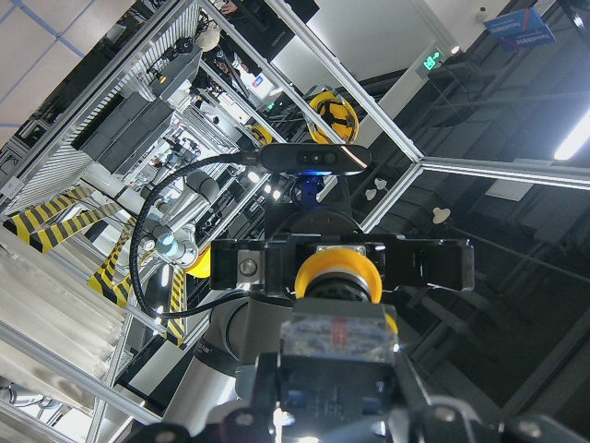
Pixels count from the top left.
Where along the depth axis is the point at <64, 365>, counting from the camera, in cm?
115.4 centimetres.
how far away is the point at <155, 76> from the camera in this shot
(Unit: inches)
81.6 inches.
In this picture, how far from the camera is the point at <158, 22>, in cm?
161.6 centimetres.
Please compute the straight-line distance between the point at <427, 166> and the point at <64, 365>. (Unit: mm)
1181 millimetres.
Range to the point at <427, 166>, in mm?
1313 millimetres.
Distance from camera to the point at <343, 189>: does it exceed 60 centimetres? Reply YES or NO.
NO.
